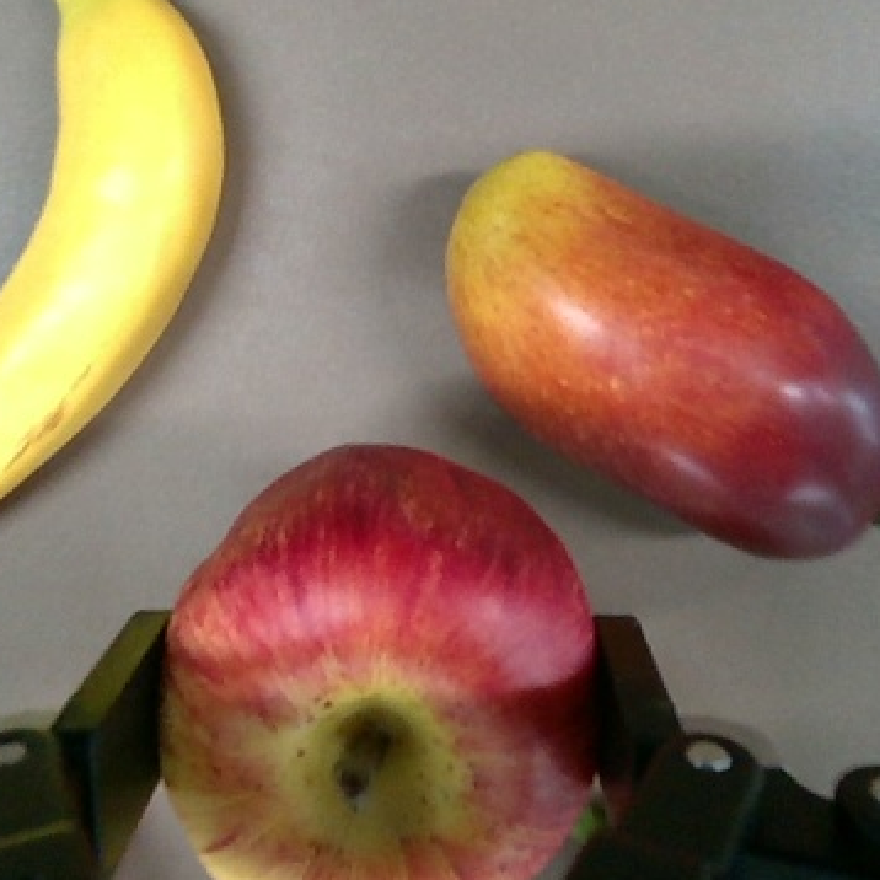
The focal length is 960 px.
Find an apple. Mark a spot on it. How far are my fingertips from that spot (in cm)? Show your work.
Where the fingertips would meet: at (383, 685), depth ≈ 16.4 cm
Apple: at (377, 672), depth ≈ 13.2 cm
Forward = object depth - fingertip depth = 13.2 - 16.4 = -3.2 cm
Right of the fingertips ≈ 0.1 cm
Down from the fingertips ≈ -1.4 cm
Distance = √(forward² + right² + down²) = √((-3.2)² + 0.1² + (-1.4)²) = 3.5 cm
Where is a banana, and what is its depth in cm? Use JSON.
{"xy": [94, 288], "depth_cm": 21.9}
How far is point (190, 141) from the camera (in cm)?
22.4
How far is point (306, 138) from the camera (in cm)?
25.1
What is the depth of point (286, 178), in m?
0.25
